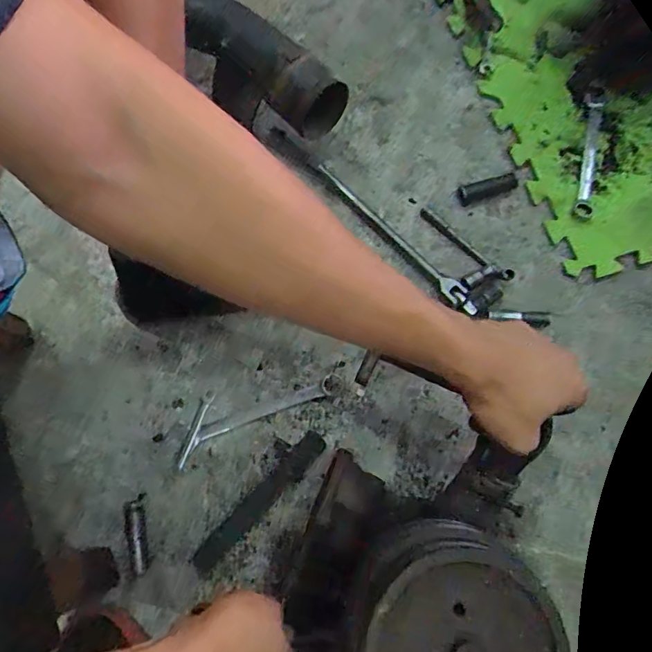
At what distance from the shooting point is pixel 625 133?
25.80 inches

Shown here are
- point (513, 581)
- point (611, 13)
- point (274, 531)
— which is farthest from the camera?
point (611, 13)

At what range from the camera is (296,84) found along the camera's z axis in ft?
1.828

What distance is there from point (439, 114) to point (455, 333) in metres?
0.478

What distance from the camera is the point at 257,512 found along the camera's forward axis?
0.560 meters

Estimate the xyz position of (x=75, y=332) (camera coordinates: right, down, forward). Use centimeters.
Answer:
(-32.2, 0.8, 60.9)

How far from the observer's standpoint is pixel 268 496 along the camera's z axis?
1.849ft

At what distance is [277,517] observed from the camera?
0.556 m

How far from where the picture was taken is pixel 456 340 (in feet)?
0.996

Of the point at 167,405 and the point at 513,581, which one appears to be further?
the point at 167,405

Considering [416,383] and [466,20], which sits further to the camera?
[466,20]

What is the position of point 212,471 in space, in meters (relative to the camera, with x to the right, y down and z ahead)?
(-0.137, 0.175, 0.571)

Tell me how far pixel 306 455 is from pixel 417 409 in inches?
5.77

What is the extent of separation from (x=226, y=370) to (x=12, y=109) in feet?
1.446

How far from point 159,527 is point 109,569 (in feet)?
0.230

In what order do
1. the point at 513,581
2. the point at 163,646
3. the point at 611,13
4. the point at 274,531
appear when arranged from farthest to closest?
the point at 611,13 > the point at 274,531 > the point at 513,581 > the point at 163,646

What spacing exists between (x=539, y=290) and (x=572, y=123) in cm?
25.4

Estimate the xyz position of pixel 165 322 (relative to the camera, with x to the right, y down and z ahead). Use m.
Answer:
(-0.208, -0.005, 0.612)

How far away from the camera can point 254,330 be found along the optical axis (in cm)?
60.2

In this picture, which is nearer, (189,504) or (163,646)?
(163,646)

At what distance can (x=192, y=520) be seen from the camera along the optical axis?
0.561m

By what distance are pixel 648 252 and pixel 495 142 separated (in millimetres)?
248

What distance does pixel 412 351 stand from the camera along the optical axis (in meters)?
0.304
